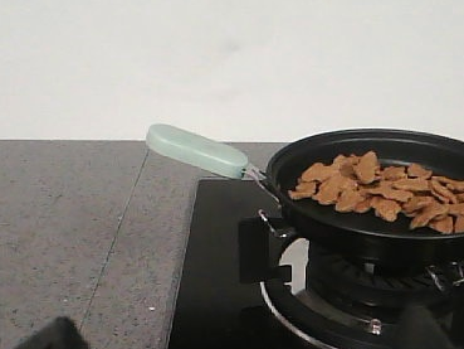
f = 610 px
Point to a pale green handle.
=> column 198, row 151
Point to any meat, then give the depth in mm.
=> column 391, row 192, 405 mm
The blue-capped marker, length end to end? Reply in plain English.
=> I can't tell, because I don't see any blue-capped marker.
